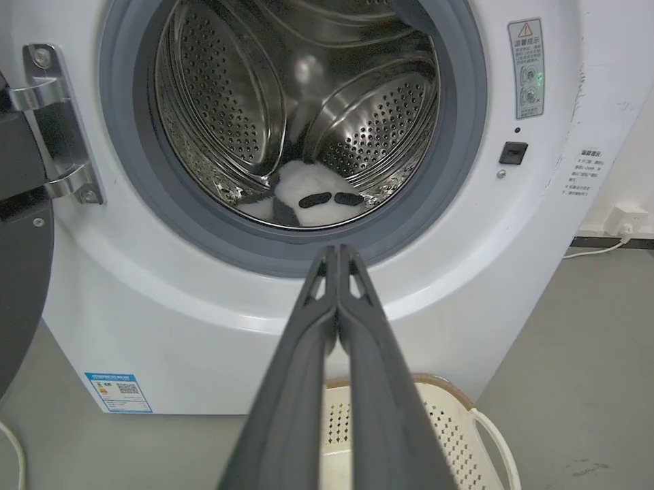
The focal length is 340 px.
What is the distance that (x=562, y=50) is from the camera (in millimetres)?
251

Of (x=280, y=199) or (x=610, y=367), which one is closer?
(x=280, y=199)

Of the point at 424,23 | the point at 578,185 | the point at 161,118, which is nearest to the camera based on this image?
the point at 424,23

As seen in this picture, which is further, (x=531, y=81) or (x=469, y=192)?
(x=469, y=192)

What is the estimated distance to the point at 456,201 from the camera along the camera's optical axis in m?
0.344

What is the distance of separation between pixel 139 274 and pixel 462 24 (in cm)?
40.0

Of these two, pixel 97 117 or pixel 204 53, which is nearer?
pixel 97 117

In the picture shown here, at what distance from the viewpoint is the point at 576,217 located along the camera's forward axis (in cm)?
33.0

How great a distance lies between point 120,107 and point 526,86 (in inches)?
13.70

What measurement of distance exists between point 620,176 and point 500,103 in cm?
91.7

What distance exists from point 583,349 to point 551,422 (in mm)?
234

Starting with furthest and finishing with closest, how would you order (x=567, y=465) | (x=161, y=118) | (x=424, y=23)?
(x=567, y=465) → (x=161, y=118) → (x=424, y=23)

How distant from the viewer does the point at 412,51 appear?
590mm

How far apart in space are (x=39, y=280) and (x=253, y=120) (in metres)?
0.471

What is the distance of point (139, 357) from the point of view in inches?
17.72

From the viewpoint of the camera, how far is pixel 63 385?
1.946 feet

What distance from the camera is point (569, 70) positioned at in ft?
0.844

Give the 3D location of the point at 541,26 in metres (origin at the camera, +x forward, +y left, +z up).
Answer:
(0.246, -0.171, 0.175)

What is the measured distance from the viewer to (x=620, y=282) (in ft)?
2.950

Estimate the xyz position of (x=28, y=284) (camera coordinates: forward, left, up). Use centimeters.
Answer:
(29.0, 25.6, -3.4)

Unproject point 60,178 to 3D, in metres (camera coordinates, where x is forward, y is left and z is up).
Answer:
(0.291, 0.231, 0.057)

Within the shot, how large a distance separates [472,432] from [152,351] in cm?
43.1

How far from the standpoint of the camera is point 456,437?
17.94 inches
